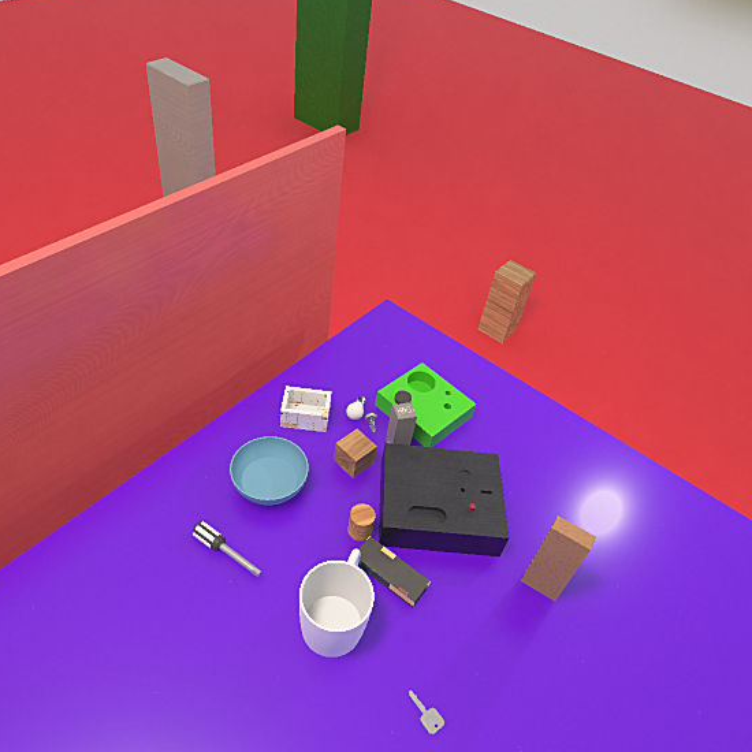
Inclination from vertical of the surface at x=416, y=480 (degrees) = 90
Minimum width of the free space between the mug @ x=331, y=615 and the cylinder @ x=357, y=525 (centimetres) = 5
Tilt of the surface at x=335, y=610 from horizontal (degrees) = 0
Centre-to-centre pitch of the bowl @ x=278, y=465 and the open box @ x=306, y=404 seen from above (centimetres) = 14
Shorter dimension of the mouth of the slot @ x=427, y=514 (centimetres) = 3
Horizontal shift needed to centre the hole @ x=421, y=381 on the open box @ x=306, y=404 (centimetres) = 20
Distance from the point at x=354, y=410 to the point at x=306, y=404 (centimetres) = 8
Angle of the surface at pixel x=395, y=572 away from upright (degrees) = 90
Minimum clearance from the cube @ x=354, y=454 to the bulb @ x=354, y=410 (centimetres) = 5
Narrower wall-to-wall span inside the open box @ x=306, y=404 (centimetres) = 4
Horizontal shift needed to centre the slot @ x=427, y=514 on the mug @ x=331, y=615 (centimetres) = 19
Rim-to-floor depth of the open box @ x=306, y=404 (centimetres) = 3
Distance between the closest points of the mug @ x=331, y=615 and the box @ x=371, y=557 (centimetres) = 2
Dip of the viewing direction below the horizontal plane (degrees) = 45
